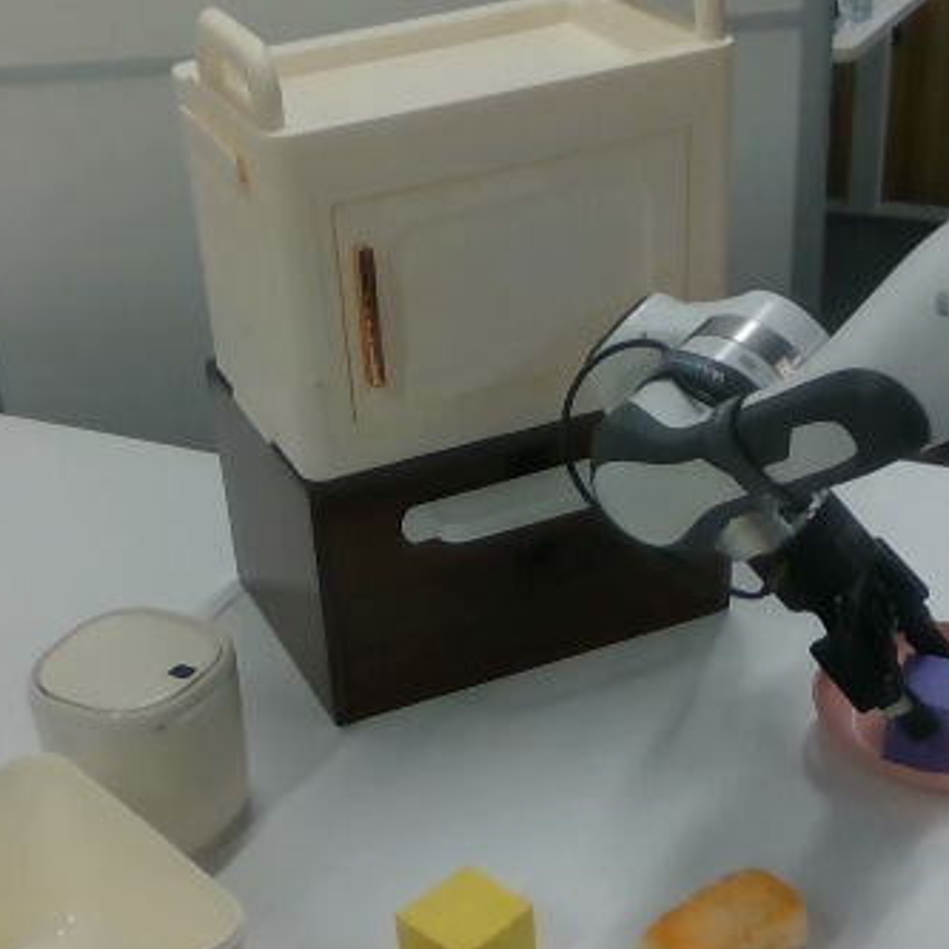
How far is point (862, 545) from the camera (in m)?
1.166
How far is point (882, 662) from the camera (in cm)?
116.6
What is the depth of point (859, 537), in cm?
116.8
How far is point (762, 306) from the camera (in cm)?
106.3
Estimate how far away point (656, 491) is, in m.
1.020
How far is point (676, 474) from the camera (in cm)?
100.3
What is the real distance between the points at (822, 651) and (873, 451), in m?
0.278
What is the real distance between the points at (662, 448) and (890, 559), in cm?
31.1
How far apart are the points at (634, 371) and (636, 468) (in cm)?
13.1
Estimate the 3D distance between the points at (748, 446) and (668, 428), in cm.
7.2
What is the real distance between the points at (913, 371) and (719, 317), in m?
0.224
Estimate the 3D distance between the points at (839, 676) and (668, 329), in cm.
25.7
